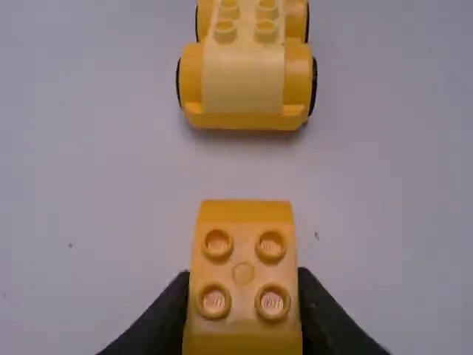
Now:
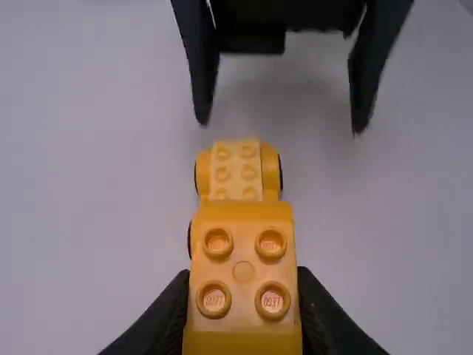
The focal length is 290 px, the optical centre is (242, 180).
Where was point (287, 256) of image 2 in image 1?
moved
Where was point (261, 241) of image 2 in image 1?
moved
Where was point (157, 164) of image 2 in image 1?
[151, 25]
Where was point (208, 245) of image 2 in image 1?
moved
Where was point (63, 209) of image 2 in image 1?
[27, 58]
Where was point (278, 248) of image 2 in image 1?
moved
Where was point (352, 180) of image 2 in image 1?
[394, 53]
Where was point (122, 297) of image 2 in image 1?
[82, 146]
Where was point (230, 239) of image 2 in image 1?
moved
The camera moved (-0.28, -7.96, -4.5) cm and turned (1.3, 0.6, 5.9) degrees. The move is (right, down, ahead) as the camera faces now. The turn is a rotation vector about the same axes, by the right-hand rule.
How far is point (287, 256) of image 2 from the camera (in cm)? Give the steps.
In image 1: it moved, so can't triangulate
Estimated depth ≈ 8.8 cm
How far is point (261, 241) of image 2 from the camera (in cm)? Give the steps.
In image 1: it moved, so can't triangulate
Estimated depth ≈ 9.1 cm
